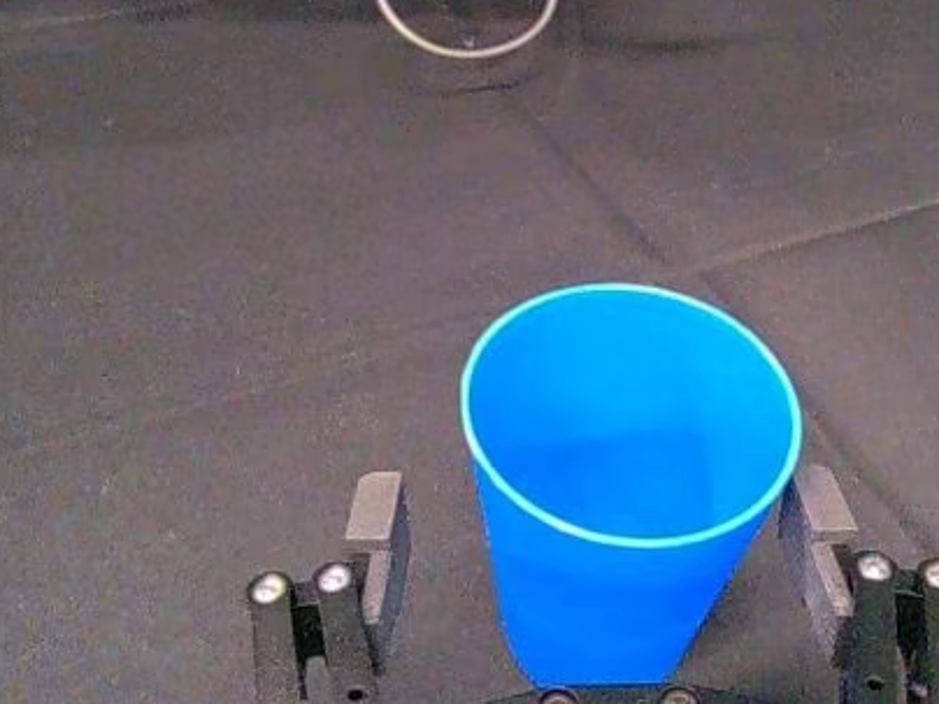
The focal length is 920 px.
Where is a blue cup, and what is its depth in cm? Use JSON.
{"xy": [635, 479], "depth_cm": 22.2}
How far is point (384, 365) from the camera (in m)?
0.283
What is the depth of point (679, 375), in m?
0.201
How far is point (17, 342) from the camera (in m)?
0.281
